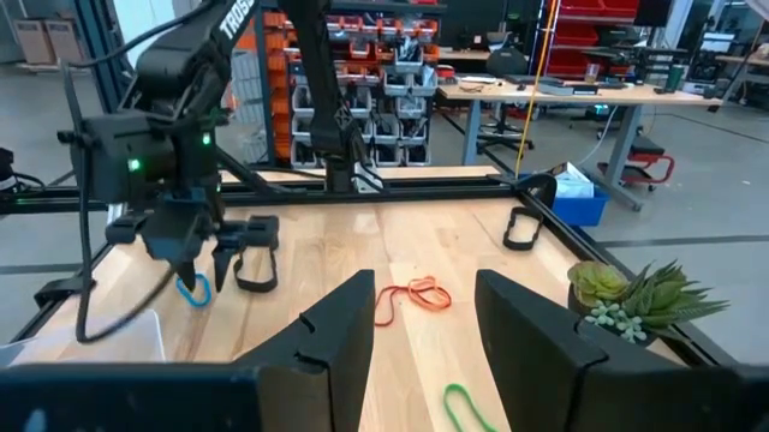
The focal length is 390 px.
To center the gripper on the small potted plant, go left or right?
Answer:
Right.
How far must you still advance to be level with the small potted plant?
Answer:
23.6 cm.
